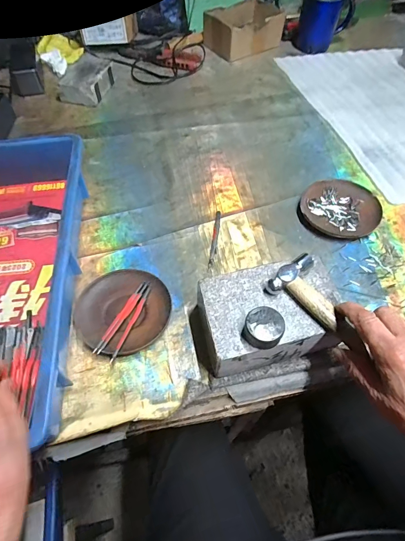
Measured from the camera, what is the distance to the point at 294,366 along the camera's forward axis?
0.36 metres

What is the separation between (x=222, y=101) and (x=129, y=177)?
282mm

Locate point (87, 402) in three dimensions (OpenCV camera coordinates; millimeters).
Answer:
(-126, 144, 352)

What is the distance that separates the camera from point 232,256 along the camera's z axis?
45.8 centimetres

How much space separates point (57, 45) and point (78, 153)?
529mm

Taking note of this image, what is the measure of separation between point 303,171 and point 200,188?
0.18m

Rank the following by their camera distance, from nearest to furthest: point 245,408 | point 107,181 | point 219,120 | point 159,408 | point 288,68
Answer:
point 159,408 → point 245,408 → point 107,181 → point 219,120 → point 288,68

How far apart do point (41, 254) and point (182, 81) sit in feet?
1.67

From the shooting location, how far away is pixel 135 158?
0.59 metres

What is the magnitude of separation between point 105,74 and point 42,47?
0.24 m

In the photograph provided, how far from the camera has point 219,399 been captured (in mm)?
364

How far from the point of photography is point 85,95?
65.6 cm

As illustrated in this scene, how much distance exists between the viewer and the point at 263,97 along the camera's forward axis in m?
0.69

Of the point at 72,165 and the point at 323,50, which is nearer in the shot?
the point at 72,165

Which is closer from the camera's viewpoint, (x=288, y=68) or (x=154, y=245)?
(x=154, y=245)

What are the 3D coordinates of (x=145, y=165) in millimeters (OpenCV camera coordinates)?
(-101, -184, 576)

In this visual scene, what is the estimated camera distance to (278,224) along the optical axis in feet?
1.62

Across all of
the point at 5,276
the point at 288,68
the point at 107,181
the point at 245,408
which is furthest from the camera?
the point at 288,68

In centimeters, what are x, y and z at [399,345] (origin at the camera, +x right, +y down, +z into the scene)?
(15.3, 5.9, 25.5)

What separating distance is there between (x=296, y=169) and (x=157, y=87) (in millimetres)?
374

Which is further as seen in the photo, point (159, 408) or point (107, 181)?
point (107, 181)

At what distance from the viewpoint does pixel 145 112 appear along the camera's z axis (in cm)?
66.4

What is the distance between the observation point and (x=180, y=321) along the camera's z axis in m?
0.41
